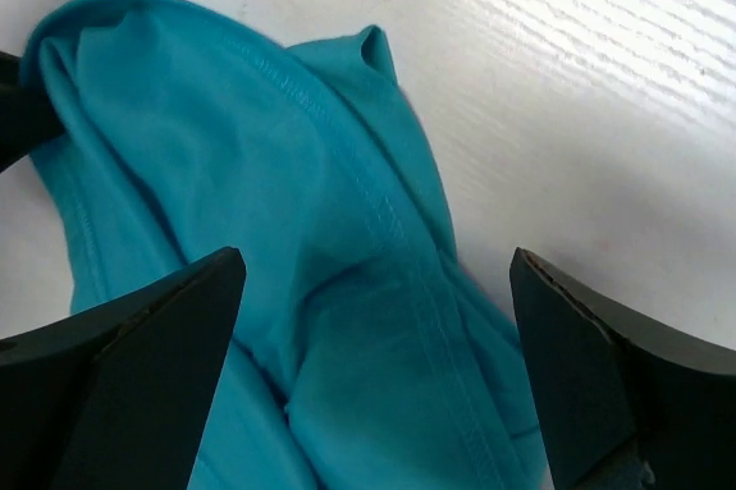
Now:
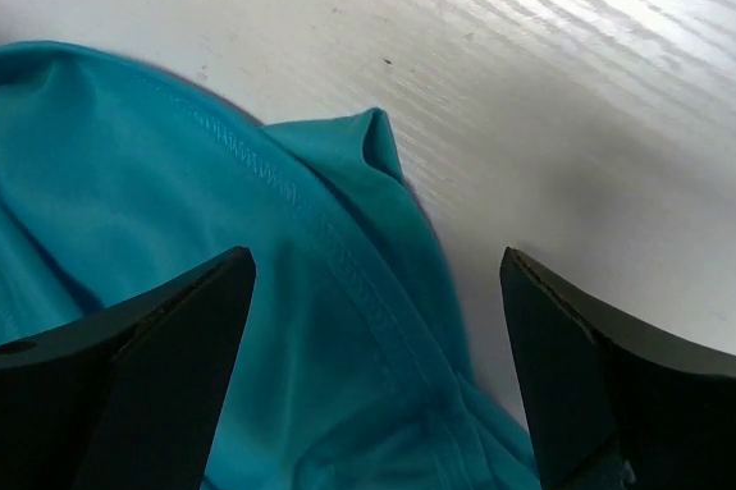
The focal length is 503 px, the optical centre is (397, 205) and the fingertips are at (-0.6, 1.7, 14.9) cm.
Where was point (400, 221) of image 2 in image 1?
[395, 122]
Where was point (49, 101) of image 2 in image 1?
[122, 37]
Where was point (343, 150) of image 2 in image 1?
[346, 54]
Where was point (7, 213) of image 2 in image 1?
[86, 119]
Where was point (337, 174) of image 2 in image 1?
[342, 80]
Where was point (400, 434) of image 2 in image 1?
[385, 288]
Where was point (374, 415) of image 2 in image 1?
[364, 270]
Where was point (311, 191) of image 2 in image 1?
[321, 96]
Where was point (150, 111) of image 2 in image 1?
[199, 41]
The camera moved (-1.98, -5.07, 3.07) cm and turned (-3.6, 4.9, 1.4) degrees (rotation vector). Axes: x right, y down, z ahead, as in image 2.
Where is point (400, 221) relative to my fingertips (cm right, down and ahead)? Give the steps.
Same point in image 1: (395, 122)
Lens distortion: small
Corrected for the turn = (395, 122) rotated by (3.6, -4.9, -1.4) degrees = (349, 89)
Parallax in y = 89 - 221 = -132 px
Pixels from centre = 89 - 205 = -116 px
Depth = (focal length × move down - pixels from centre × move ahead) / parallax = (503 × (-5.07) - (-116) × 3.07) / (-132) = (-2550.21 - (-356.12)) / (-132) = -2194.09 / (-132) = 16.6 cm
Right of the camera = (x - centre x) × depth / focal length = (400 - 397) × 16.6 / 503 = 0.1 cm
Down from the camera = (y - centre y) × depth / focal length = (221 - 205) × 16.6 / 503 = 0.5 cm
Offset = (right, down, depth) - fingertips = (0.1, 0.5, 16.6) - (-0.6, 1.7, 14.9) = (0.7, -1.2, 1.7) cm
Is that point where the fingertips would close? no
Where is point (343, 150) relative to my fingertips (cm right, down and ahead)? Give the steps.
Same point in image 1: (346, 54)
Lens distortion: small
Corrected for the turn = (346, 54) rotated by (3.6, -4.9, -1.4) degrees = (296, 18)
Parallax in y = 18 - 150 = -132 px
Pixels from centre = 18 - 205 = -187 px
Depth = (focal length × move down - pixels from centre × move ahead) / parallax = (503 × (-5.07) - (-187) × 3.07) / (-132) = (-2550.21 - (-574.09)) / (-132) = -1976.12 / (-132) = 15.0 cm
Right of the camera = (x - centre x) × depth / focal length = (343 - 397) × 15.0 / 503 = -1.6 cm
Down from the camera = (y - centre y) × depth / focal length = (150 - 205) × 15.0 / 503 = -1.6 cm
Offset = (right, down, depth) - fingertips = (-1.6, -1.6, 15.0) - (-0.6, 1.7, 14.9) = (-1.0, -3.3, 0.1) cm
Is that point where the fingertips would close? no
